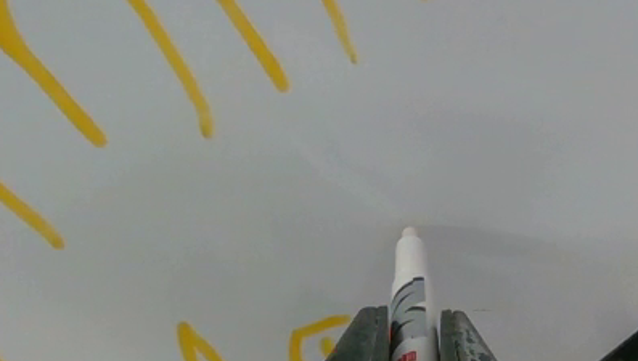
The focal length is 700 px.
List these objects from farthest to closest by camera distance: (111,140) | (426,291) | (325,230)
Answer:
(325,230), (111,140), (426,291)

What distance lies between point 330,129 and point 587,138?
0.247ft

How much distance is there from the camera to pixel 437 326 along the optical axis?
0.410ft

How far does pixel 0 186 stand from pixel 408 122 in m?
0.095

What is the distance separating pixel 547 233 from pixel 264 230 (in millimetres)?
84

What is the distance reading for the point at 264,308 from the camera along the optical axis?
7.64 inches

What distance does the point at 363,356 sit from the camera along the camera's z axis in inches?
4.16

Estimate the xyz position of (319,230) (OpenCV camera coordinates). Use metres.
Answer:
(0.001, 0.013, 0.187)

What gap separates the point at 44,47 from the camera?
0.156m

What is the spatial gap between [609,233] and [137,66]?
14.4 centimetres

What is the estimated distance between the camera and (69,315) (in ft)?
0.603

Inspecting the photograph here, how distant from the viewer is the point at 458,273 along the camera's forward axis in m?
0.203

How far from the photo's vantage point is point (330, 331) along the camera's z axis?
202 millimetres

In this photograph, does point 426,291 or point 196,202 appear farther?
point 196,202

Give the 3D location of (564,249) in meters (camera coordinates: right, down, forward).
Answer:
(0.076, 0.021, 0.207)

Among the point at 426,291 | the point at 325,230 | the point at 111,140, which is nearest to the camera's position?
the point at 426,291

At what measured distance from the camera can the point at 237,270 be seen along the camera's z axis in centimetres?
18.7

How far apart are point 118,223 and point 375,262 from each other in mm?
67

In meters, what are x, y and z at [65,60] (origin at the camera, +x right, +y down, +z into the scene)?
(-0.053, -0.025, 0.158)

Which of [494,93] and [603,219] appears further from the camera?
[603,219]

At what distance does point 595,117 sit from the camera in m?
0.190

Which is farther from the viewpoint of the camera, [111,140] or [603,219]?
[603,219]

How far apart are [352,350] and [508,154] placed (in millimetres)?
98
